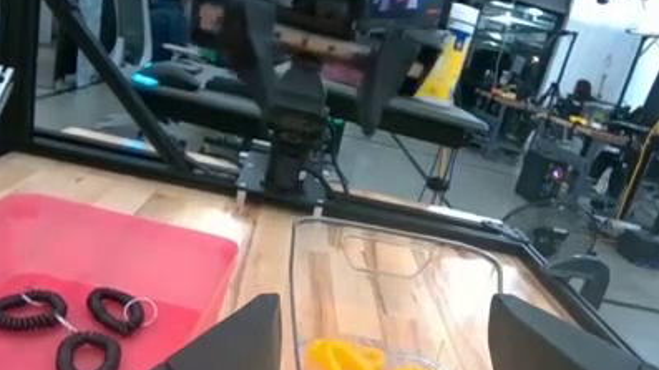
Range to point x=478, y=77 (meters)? About 5.084 meters from the camera.
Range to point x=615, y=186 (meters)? About 4.416 meters from the camera.
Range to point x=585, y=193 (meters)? About 4.299 meters from the camera.
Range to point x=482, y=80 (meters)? About 5.079 meters from the camera.
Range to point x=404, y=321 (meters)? About 0.520 meters from the camera.
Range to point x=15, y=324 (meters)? About 0.370 meters from the camera.
